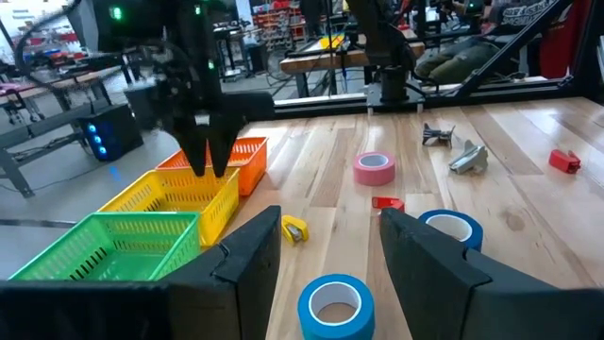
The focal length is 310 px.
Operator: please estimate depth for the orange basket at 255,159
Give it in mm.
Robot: approx. 472 millimetres
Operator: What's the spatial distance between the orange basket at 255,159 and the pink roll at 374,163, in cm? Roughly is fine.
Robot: approx. 18 centimetres
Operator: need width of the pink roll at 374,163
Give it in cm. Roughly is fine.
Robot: approx. 6 centimetres
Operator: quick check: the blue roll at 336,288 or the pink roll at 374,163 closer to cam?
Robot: the blue roll
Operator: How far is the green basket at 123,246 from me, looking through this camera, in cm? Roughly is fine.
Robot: approx. 37 centimetres
